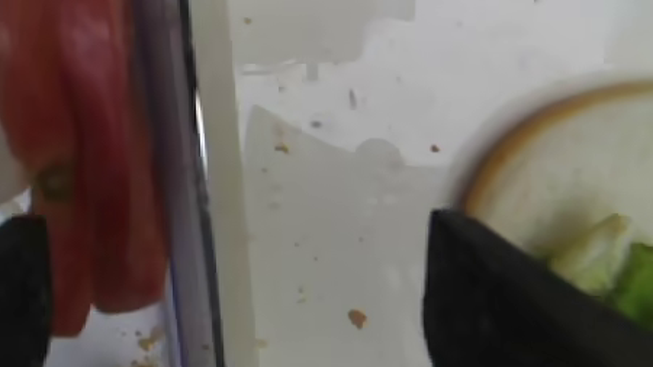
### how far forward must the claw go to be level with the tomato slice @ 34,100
0.024m

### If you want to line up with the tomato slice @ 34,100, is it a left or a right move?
left

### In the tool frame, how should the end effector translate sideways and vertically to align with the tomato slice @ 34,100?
left: 0.039m and up: 0.021m

